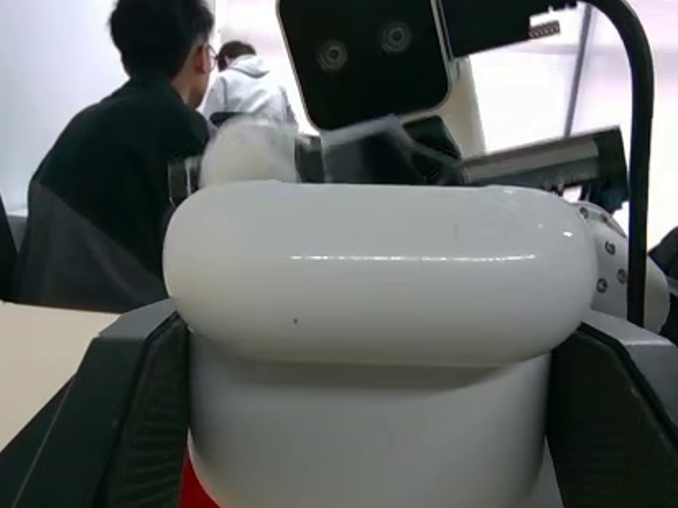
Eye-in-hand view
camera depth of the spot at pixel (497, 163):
6in
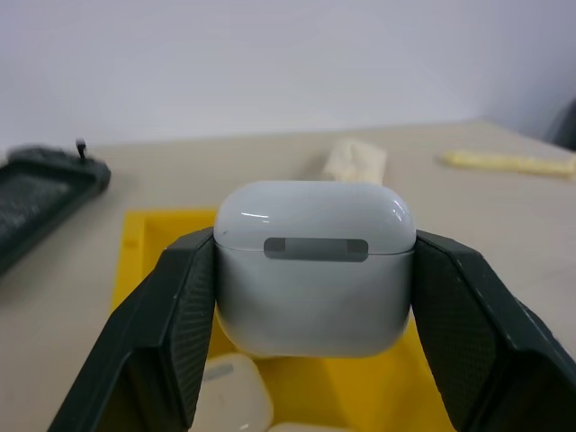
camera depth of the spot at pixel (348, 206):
3in
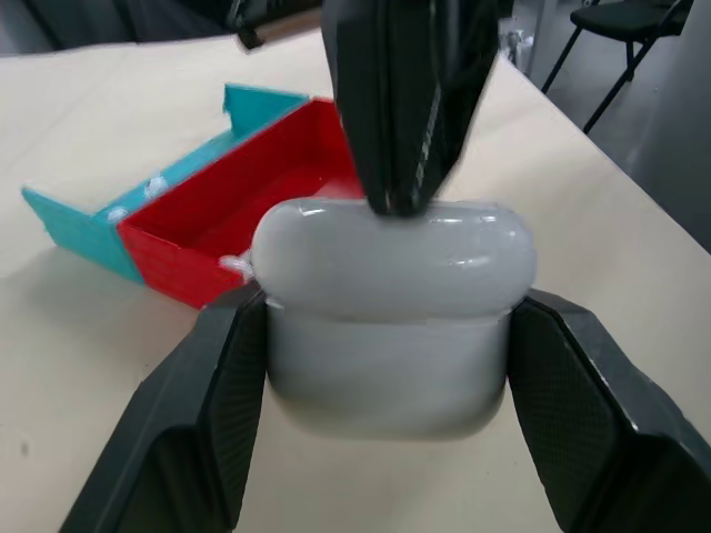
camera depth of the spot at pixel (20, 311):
9in
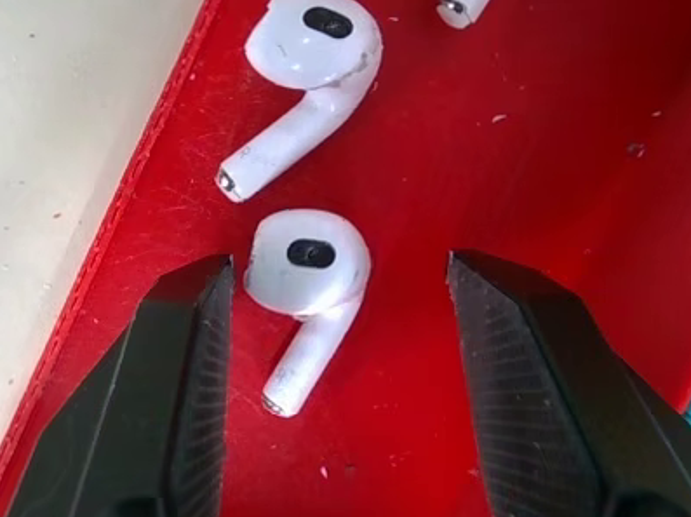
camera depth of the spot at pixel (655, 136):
5in
